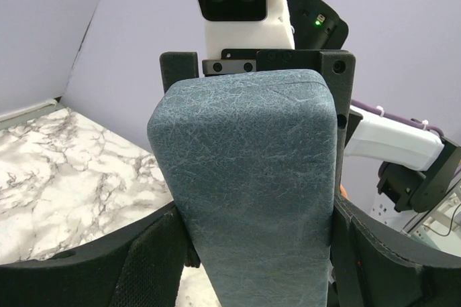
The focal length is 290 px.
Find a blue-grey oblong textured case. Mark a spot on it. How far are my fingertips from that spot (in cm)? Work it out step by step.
Where the fingertips would meet: pixel (259, 200), depth ~ 14.9 cm
Blue-grey oblong textured case: pixel (242, 129), depth ~ 9.8 cm
Forward = object depth - fingertip depth = 9.8 - 14.9 = -5.1 cm
Right of the fingertips ~ -0.3 cm
Down from the fingertips ~ -3.0 cm
Distance = sqrt(forward**2 + right**2 + down**2) = sqrt((-5.1)**2 + (-0.3)**2 + (-3.0)**2) = 5.9 cm
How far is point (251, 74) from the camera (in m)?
0.116
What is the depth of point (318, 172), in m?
0.110
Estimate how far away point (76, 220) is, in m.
0.473
